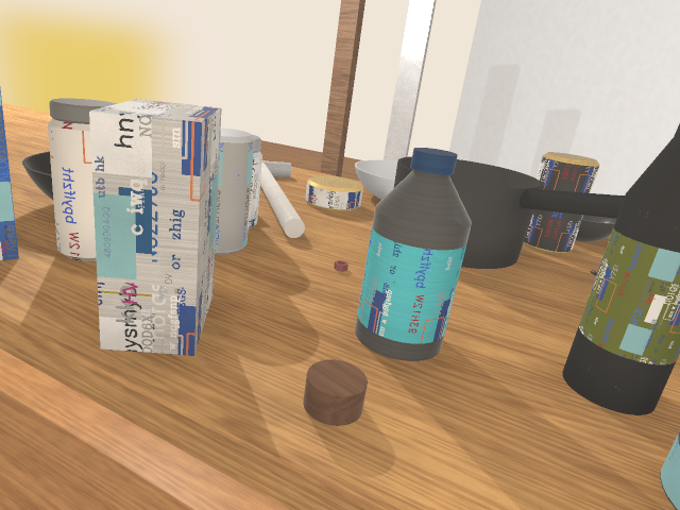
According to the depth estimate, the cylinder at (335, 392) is 0.282 m from the camera.
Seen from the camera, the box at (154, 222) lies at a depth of 0.293 m.
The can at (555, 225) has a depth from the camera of 0.646 m.
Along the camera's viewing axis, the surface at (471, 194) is 0.539 m out.
